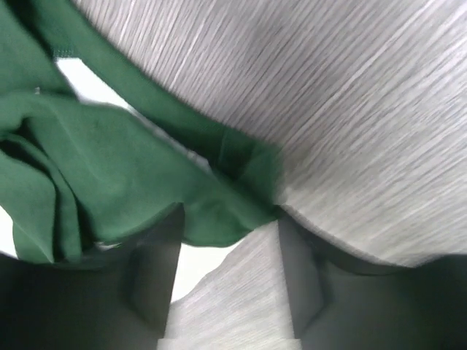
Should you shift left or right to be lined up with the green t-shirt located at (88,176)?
left
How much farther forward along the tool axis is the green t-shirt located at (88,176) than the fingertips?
about 43 mm
